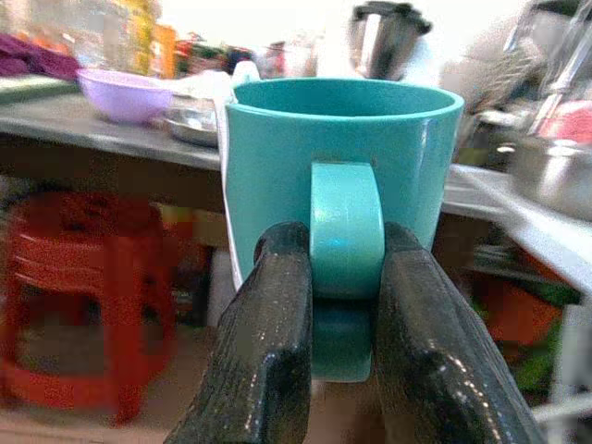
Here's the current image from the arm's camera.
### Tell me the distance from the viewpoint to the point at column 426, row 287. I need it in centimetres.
approximately 6.5 centimetres

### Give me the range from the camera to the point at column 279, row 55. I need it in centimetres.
approximately 108.2 centimetres

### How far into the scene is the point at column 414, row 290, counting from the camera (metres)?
approximately 0.064 metres

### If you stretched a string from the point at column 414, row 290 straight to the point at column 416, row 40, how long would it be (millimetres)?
approximately 1028 millimetres

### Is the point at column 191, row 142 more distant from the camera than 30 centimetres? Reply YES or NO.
YES

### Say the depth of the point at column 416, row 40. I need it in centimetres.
approximately 93.9 centimetres

